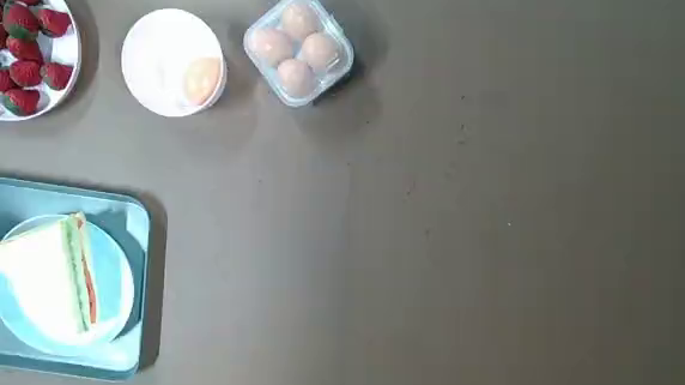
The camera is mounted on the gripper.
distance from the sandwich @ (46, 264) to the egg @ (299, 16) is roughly 42.3 cm
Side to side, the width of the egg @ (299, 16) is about 3.7 cm.
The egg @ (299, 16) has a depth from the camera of 50.2 cm.
